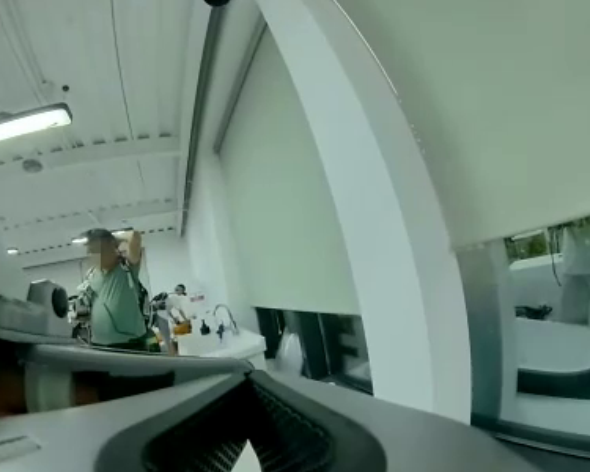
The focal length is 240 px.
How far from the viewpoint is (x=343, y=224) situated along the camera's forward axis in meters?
0.694

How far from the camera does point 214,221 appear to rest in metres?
2.129

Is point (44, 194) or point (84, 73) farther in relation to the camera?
point (44, 194)

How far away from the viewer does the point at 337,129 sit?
65.9 cm

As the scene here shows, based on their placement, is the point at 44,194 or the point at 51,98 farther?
the point at 44,194

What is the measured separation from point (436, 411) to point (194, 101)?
7.675 ft

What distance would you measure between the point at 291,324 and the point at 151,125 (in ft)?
7.652

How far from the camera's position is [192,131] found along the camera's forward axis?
2.226 m

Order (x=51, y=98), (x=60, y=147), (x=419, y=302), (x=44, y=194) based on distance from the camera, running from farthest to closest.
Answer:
(x=44, y=194), (x=60, y=147), (x=51, y=98), (x=419, y=302)

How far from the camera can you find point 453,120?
522 millimetres

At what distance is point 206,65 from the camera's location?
1.564 metres

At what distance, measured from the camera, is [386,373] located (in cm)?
58.5

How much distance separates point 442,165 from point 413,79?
0.254 metres

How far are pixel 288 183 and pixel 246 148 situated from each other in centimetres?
65.8

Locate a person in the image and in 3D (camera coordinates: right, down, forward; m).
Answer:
[117,291], at (-1.167, 0.358, 1.267)

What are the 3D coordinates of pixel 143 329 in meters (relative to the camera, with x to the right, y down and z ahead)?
(-1.053, 0.659, 1.377)

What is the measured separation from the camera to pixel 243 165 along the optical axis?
1.746m

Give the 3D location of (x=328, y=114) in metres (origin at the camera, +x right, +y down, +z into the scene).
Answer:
(0.105, -0.359, 0.679)
